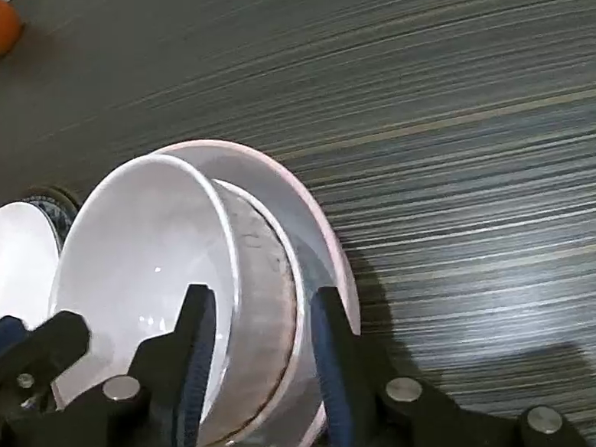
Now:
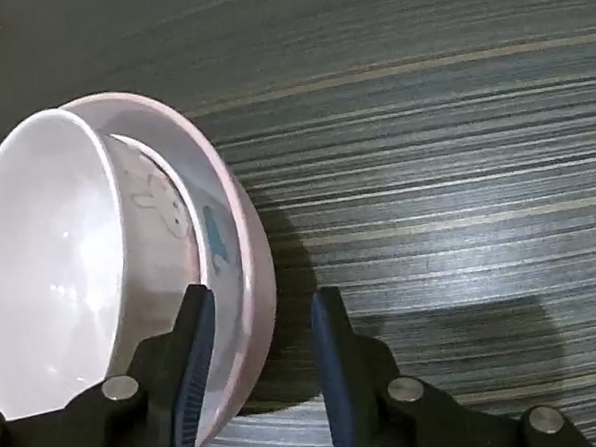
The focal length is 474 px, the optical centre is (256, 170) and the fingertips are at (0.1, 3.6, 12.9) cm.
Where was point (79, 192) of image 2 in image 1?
[176, 231]
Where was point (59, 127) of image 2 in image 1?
[163, 170]
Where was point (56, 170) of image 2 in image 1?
[155, 210]
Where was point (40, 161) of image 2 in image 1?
[140, 201]
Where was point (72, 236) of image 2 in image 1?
[164, 271]
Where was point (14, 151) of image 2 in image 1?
[113, 190]
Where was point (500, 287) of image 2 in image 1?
[558, 320]
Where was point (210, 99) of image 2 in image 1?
[292, 145]
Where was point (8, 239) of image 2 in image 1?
[101, 273]
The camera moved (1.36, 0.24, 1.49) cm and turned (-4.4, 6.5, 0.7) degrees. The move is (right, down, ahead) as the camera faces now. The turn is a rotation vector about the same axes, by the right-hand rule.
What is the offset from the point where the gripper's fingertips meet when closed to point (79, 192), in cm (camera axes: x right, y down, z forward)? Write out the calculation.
In image 1: (176, 231)
Lens distortion: too large to triangulate
Estimated depth ≈ 16.0 cm
Right of the camera ≈ -6.3 cm
Down from the camera ≈ 0.8 cm
From the fingertips = (right, down, depth) − fingertips = (-6.3, 0.8, 16.0) − (0.1, 3.6, 12.9) = (-6.4, -2.8, 3.1) cm
Between the fingers? no
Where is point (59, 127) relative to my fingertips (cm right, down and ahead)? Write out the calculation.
In image 1: (163, 170)
Lens distortion: too large to triangulate
Estimated depth ≈ 14.2 cm
Right of the camera ≈ -6.3 cm
Down from the camera ≈ -1.4 cm
From the fingertips = (right, down, depth) − fingertips = (-6.3, -1.4, 14.2) − (0.1, 3.6, 12.9) = (-6.4, -5.0, 1.3) cm
Between the fingers? no
